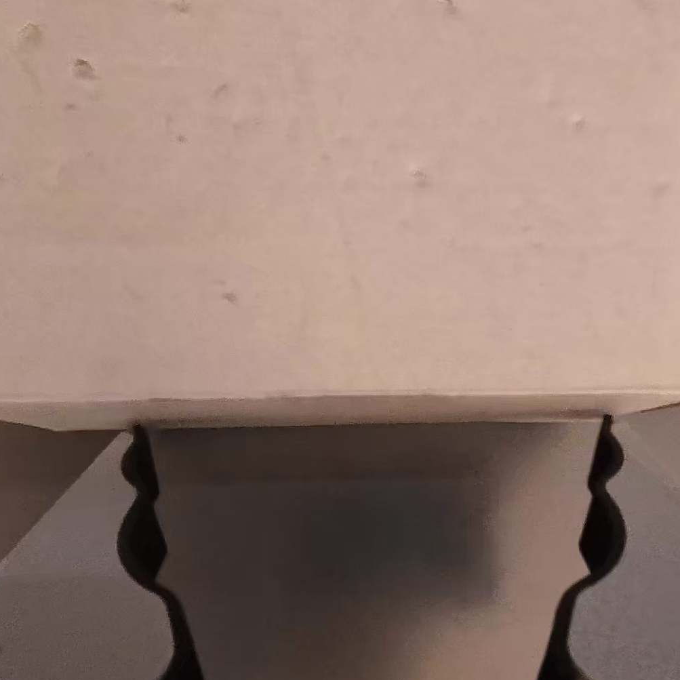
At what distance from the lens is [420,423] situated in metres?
0.156

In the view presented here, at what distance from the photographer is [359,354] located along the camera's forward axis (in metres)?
0.106

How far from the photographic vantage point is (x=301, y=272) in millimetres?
110

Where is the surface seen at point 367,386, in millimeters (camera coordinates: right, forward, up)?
(5, 105, -10)

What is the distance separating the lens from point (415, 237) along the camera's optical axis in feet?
0.365

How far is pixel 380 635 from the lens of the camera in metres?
0.143

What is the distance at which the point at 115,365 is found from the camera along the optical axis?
0.344 feet

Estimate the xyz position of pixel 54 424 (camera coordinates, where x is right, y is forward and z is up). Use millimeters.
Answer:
(-67, 132, -22)

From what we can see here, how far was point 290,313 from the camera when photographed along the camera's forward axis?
108 mm

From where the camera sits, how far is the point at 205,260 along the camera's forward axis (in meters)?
0.110

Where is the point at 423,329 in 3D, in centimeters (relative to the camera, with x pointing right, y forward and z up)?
(1.6, 10.8, 0.1)

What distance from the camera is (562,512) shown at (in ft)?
0.496
